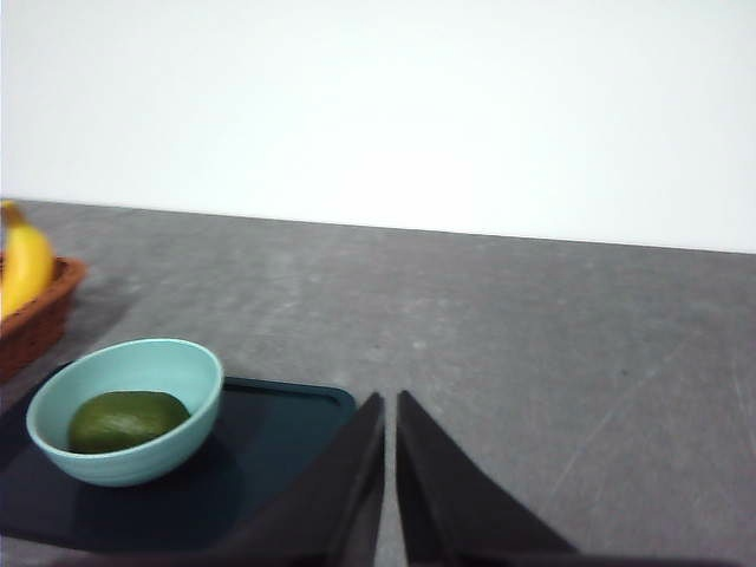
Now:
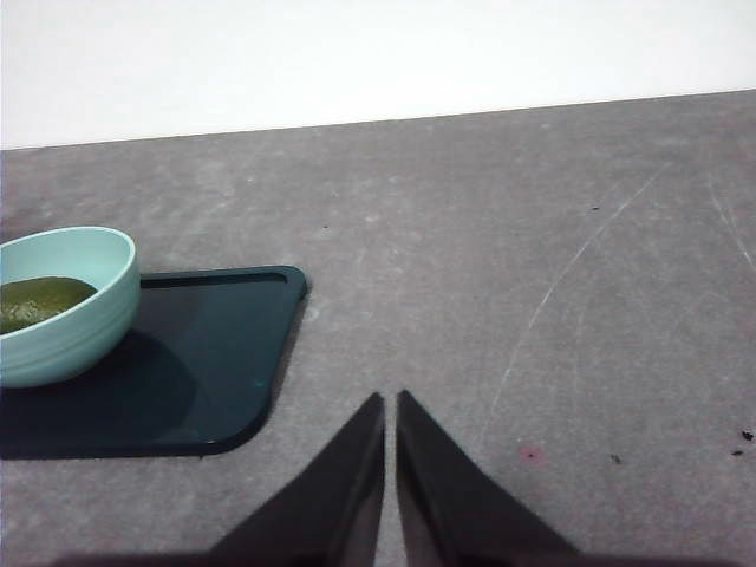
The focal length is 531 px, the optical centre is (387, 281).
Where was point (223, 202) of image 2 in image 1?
[289, 302]
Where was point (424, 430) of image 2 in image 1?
on the gripper
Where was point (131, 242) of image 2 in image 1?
[218, 364]
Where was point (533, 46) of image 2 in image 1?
[586, 189]
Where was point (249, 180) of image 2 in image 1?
[314, 280]
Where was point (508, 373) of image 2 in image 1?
hidden
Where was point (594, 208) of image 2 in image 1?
[624, 371]
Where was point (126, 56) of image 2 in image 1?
[221, 146]
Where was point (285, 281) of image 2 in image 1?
[337, 405]
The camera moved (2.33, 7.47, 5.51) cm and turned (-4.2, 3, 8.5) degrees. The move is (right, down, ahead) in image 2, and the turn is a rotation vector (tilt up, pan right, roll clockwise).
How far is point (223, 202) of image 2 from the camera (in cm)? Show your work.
Same point in image 1: (289, 302)
Lens distortion: small
With the camera's turn undone = (289, 302) rotated by (4.2, -3, -8.5) degrees = (262, 280)
Disparity in y = 280 - 202 = 78 px
Pixels from centre = 280 - 281 = -1 px
Depth = (focal length × move down - pixels from centre × move ahead) / disparity = (531 × 7.47 - (-1) × 5.51) / 78 = (3966.57 - (-5.51)) / 78 = 3972.08 / 78 = 50.9 cm
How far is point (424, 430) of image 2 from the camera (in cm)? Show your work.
Same point in image 1: it moves with the camera, so can't triangulate
Estimated depth ≈ 10.0 cm
